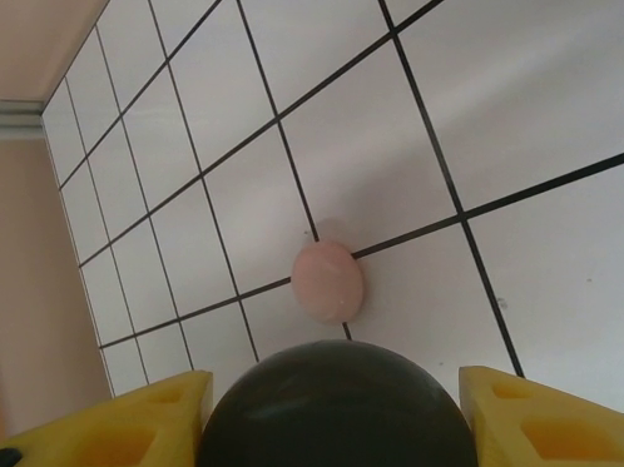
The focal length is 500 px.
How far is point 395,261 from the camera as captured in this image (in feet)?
0.886

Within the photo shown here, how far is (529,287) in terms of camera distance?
0.220m

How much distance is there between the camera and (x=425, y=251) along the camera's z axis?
0.255 meters

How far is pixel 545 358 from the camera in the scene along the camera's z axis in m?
0.220

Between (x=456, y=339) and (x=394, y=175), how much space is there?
90 mm

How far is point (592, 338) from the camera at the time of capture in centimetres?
20.4

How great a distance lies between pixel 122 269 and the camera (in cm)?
51.9

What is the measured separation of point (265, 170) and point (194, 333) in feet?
0.581

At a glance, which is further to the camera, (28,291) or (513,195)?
(28,291)

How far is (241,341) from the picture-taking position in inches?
15.22

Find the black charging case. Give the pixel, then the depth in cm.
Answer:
[340,433], 7.8 cm

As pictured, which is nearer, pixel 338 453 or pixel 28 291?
pixel 338 453

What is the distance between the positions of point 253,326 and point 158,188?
15.9cm

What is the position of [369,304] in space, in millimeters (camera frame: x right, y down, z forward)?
(33, 41, 288)

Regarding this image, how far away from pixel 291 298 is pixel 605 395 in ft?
0.628

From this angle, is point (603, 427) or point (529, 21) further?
point (529, 21)

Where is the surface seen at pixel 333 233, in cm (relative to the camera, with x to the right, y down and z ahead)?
(1.3, 0.0, 30.0)

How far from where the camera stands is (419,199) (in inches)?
9.97
